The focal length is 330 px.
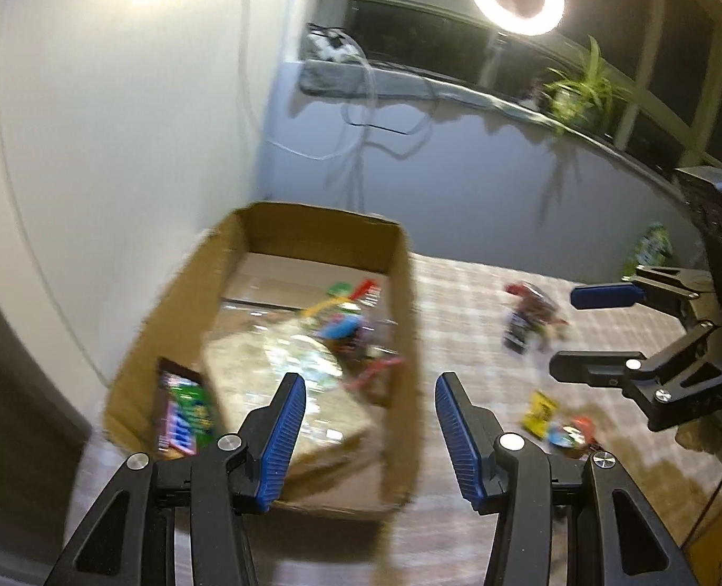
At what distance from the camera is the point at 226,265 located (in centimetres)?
28.8

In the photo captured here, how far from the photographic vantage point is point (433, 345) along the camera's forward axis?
0.935 feet

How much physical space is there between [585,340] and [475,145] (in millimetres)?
525

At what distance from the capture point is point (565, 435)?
0.681ft

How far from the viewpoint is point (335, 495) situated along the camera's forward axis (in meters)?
0.171

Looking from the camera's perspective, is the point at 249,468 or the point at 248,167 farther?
the point at 248,167

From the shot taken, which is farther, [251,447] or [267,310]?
[267,310]

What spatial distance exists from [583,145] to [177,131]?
86.7cm

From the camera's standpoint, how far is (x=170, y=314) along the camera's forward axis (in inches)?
7.87

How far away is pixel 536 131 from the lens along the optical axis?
2.044 ft

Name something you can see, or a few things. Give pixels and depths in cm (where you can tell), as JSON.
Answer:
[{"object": "plant", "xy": [582, 91], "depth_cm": 55.3}, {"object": "bread pack", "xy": [250, 370], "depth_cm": 18.3}, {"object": "yellow wrapper", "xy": [540, 410], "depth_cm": 23.2}, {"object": "red packet", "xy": [529, 308], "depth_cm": 31.9}, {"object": "green candy bar", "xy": [186, 410], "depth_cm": 16.9}, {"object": "box", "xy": [403, 346]}]

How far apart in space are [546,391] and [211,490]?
29.4 centimetres

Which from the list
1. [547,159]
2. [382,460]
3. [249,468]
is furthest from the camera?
[547,159]

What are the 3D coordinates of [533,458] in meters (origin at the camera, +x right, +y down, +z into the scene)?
(0.042, 0.041, 0.065)

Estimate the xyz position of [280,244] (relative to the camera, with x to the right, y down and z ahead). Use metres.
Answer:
(-0.086, -0.052, 0.337)

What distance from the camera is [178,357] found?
8.15 inches

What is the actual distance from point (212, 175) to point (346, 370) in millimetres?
331

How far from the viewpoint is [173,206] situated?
11.81 inches
